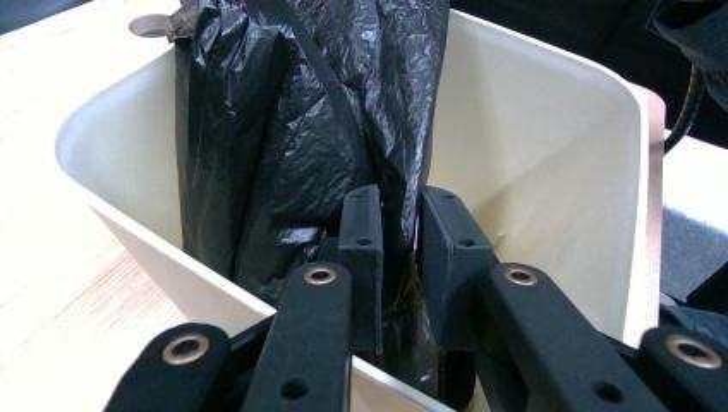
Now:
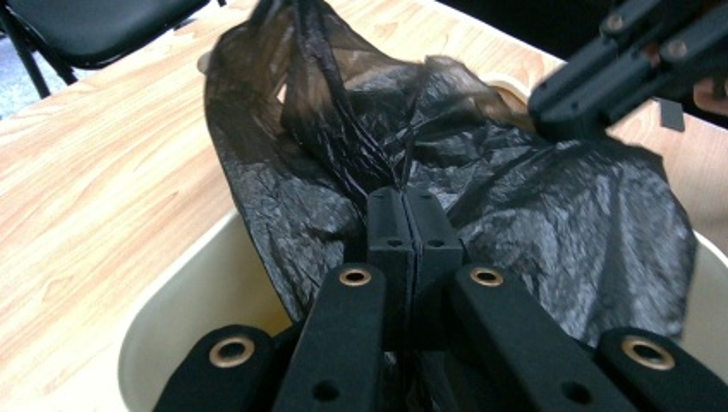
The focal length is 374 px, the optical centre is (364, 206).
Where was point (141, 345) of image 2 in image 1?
[77, 148]
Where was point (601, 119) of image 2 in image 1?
moved
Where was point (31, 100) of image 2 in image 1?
out of view
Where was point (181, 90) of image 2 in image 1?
[111, 49]
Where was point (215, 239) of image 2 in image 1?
[155, 66]
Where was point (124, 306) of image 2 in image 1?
[54, 244]
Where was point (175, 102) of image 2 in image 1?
[106, 59]
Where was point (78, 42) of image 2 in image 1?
out of view
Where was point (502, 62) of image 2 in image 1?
hidden
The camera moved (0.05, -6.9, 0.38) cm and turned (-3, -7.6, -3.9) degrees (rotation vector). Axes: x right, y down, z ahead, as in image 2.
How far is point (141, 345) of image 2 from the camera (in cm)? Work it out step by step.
Match in image 1: (77, 148)
Lens distortion: small
Corrected for the turn = (77, 148) rotated by (3, 7.6, 3.9) degrees = (151, 117)
Shift in y = 117 - 345 = -228 px
Pixels from centre = 117 - 206 = -89 px
Depth = (focal length × move down - pixels from centre × move ahead) / shift = (374 × (-6.9) - (-89) × 0.38) / (-228) = (-2580.6 - (-33.82)) / (-228) = -2546.78 / (-228) = 11.2 cm
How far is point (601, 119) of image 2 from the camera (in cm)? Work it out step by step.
Match in image 1: it moved, so can't triangulate
Depth ≈ 13.8 cm
